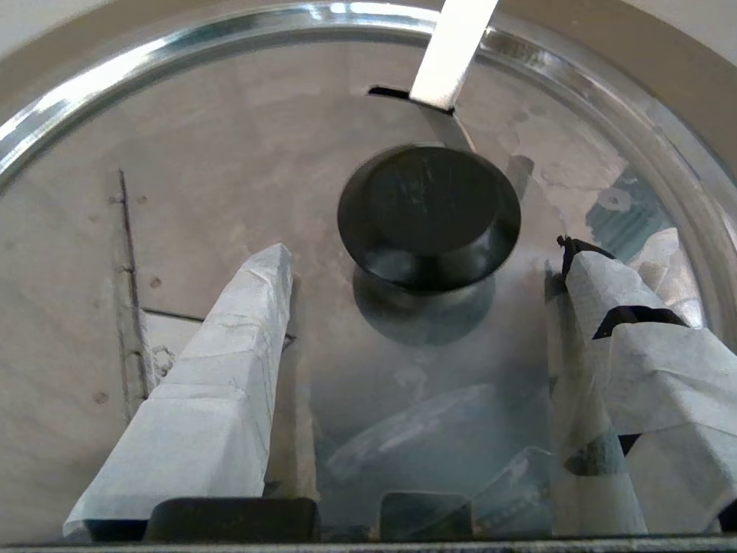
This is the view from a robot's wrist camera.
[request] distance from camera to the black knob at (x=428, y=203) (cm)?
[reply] 11.5 centimeters from the camera.
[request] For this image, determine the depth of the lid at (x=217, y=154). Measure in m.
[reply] Maybe 0.160 meters.
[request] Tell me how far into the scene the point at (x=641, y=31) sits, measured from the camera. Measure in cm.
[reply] Maybe 16.6 centimeters.
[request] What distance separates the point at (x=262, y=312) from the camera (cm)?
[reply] About 9.6 centimeters.
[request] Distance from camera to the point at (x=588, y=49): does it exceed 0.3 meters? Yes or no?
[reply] No
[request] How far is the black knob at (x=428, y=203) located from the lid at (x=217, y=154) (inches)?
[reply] Best guess: 3.1 inches.
